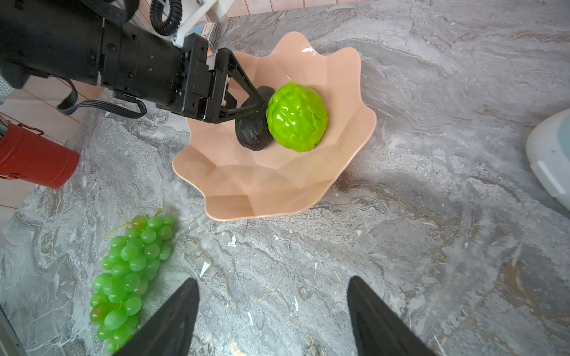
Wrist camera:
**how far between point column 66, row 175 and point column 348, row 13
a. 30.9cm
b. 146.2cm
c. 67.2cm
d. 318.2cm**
c

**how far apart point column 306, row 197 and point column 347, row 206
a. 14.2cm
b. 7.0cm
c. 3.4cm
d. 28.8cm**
b

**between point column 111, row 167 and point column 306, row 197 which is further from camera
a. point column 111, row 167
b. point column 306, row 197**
a

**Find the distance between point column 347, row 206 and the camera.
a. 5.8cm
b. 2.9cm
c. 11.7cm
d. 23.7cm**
d

